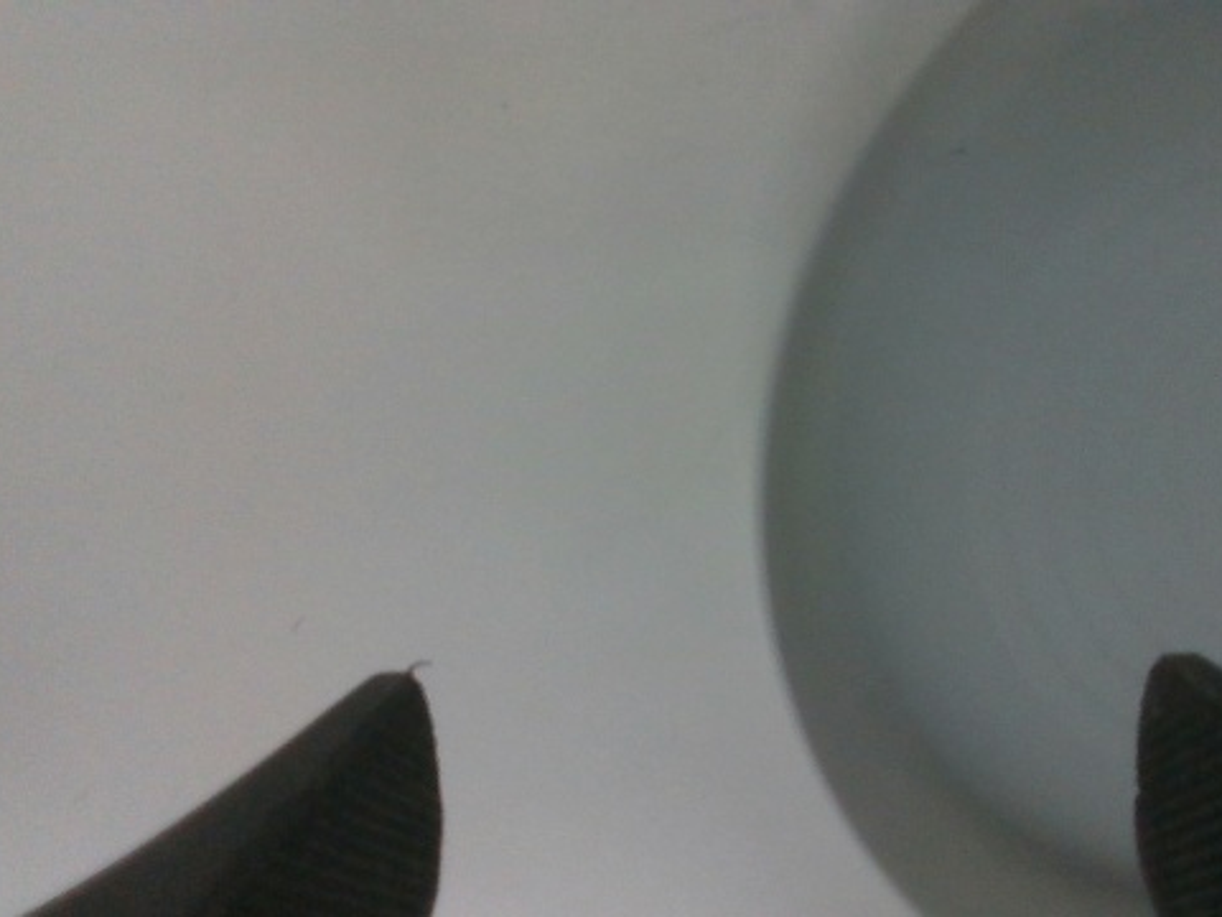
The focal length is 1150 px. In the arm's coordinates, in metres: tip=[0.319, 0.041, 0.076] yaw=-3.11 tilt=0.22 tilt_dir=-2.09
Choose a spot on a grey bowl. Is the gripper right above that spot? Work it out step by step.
Grey bowl: at (1154, 406)
Spot straight below the gripper: (733, 574)
Error right in the picture ≈ 0.065 m
Error up in the picture ≈ 0.024 m
Picture right, in the arm's axes = (cos(yaw), sin(yaw)) = (cos(-3.11), sin(-3.11)) = (-1.000, -0.032)
Picture up, in the arm's axes = (-sin(yaw), cos(yaw)) = (0.032, -1.000)
Move = error right × picture right + error up × picture up = 0.065 × (-1.000, -0.032) + 0.024 × (0.032, -1.000) = (-0.064, -0.026) m
New position = tip + move = (0.319, 0.041) + (-0.064, -0.026) = (0.255, 0.015) m
Distance to move = √((-0.064)² + (-0.026)²) = 0.069 m
Lined up (within 0.02 m)? 0.069 ≥ 0.02, so no
